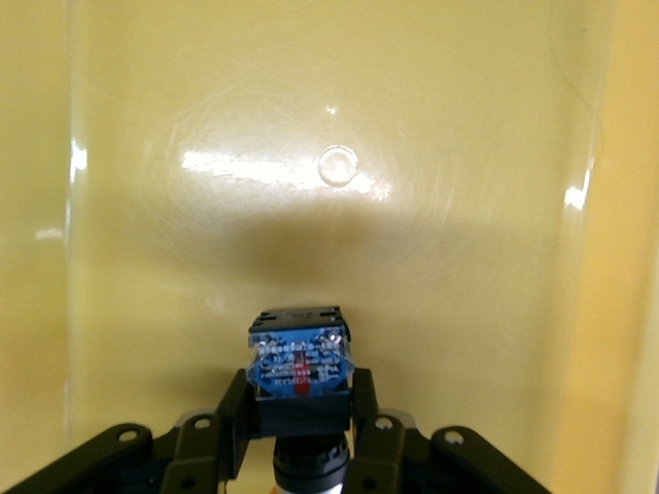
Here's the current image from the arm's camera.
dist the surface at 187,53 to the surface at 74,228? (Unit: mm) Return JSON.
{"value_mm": 83}
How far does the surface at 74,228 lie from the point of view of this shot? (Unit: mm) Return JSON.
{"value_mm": 158}
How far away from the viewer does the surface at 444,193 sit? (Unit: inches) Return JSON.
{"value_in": 6.5}
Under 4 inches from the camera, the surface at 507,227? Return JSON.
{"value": false}
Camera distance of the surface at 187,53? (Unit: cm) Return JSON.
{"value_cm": 15.5}
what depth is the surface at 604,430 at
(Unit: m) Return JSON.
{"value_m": 0.165}
